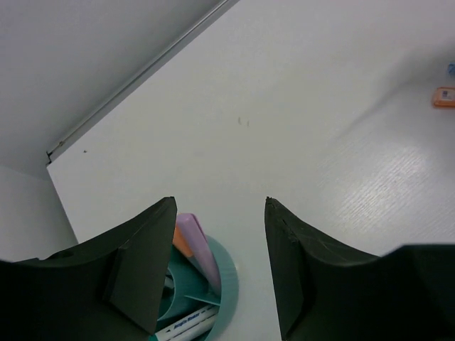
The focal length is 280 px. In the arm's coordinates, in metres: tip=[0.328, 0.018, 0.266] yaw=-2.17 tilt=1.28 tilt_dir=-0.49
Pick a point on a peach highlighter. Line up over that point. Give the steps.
Peach highlighter: at (182, 243)
Where the gripper would land: (291, 252)
Offset right in the picture: about -0.102 m
Offset up in the picture: about 0.004 m
Picture right, in the arm's axes = (cos(yaw), sin(yaw)) = (cos(-2.17), sin(-2.17)) = (-0.564, -0.826)
Picture up, in the arm's axes = (-sin(yaw), cos(yaw)) = (0.826, -0.564)
Move = offset right * picture right + offset up * picture up = -0.102 * (-0.564, -0.826) + 0.004 * (0.826, -0.564) = (0.061, 0.082) m
New position = tip + move = (0.328, 0.018) + (0.061, 0.082) = (0.389, 0.100) m
Distance to move = sqrt(0.061^2 + 0.082^2) = 0.102 m
Lined up already (within 0.02 m)? 0.102 >= 0.02, so no
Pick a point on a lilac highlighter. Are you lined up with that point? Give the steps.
Lilac highlighter: at (200, 245)
Where the gripper would land: (291, 252)
Offset right in the picture: about -0.078 m
Offset up in the picture: about 0.000 m
Picture right, in the arm's axes = (cos(yaw), sin(yaw)) = (cos(-2.17), sin(-2.17)) = (-0.564, -0.826)
Picture up, in the arm's axes = (-sin(yaw), cos(yaw)) = (0.826, -0.564)
Move = offset right * picture right + offset up * picture up = -0.078 * (-0.564, -0.826) + 0.000 * (0.826, -0.564) = (0.044, 0.064) m
New position = tip + move = (0.328, 0.018) + (0.044, 0.064) = (0.372, 0.082) m
Distance to move = sqrt(0.044^2 + 0.064^2) = 0.078 m
Lined up (within 0.02 m)? 0.078 >= 0.02, so no
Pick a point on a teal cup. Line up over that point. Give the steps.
Teal cup: at (229, 285)
Where the gripper would land: (291, 252)
Offset right in the picture: about -0.068 m
Offset up in the picture: about -0.040 m
Picture right, in the arm's axes = (cos(yaw), sin(yaw)) = (cos(-2.17), sin(-2.17)) = (-0.564, -0.826)
Picture up, in the arm's axes = (-sin(yaw), cos(yaw)) = (0.826, -0.564)
Move = offset right * picture right + offset up * picture up = -0.068 * (-0.564, -0.826) + (-0.040) * (0.826, -0.564) = (0.005, 0.079) m
New position = tip + move = (0.328, 0.018) + (0.005, 0.079) = (0.333, 0.097) m
Distance to move = sqrt(0.005^2 + 0.079^2) = 0.079 m
Lined up already (within 0.02 m)? 0.079 >= 0.02, so no
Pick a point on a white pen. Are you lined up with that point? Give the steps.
White pen: at (188, 325)
Where the gripper would land: (291, 252)
Offset right in the picture: about -0.109 m
Offset up in the picture: about -0.082 m
Picture right, in the arm's axes = (cos(yaw), sin(yaw)) = (cos(-2.17), sin(-2.17)) = (-0.564, -0.826)
Picture up, in the arm's axes = (-sin(yaw), cos(yaw)) = (0.826, -0.564)
Move = offset right * picture right + offset up * picture up = -0.109 * (-0.564, -0.826) + (-0.082) * (0.826, -0.564) = (-0.006, 0.136) m
New position = tip + move = (0.328, 0.018) + (-0.006, 0.136) = (0.322, 0.154) m
Distance to move = sqrt((-0.006)^2 + 0.136^2) = 0.136 m
Lined up (within 0.02 m)? 0.136 >= 0.02, so no
